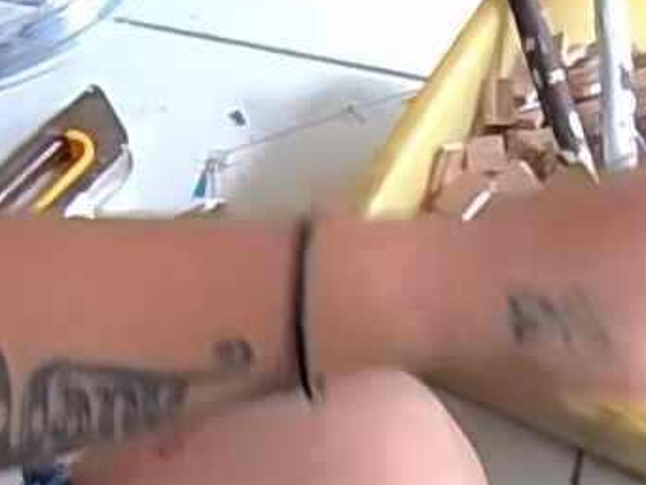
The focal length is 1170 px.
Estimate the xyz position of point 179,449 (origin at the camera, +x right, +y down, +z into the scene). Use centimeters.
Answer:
(-5.2, 7.5, 42.7)

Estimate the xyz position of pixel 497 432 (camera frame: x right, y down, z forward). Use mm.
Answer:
(88, 96, 587)

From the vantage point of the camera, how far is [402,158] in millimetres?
573

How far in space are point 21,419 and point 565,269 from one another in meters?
0.17

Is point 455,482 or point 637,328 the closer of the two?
point 637,328

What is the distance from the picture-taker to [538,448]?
586mm

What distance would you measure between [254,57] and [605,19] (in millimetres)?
244

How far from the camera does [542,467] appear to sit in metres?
0.58

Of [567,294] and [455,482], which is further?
[455,482]

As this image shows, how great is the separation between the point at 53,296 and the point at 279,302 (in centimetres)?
6.6

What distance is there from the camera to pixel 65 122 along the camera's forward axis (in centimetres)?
71.4

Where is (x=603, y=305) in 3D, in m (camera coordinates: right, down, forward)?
(0.082, 0.019, 0.340)

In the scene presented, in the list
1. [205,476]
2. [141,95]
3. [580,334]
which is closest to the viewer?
[580,334]

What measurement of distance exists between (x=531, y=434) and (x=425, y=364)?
25.3cm

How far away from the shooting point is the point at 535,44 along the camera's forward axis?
0.60 m

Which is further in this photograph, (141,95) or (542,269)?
(141,95)

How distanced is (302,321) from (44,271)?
0.08 meters

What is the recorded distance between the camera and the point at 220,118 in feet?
2.43

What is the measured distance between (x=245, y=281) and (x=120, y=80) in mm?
425

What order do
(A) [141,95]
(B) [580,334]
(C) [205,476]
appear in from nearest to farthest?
(B) [580,334] < (C) [205,476] < (A) [141,95]

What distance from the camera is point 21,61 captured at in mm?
758

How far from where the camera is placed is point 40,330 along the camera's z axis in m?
0.34

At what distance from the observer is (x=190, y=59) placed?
0.76m
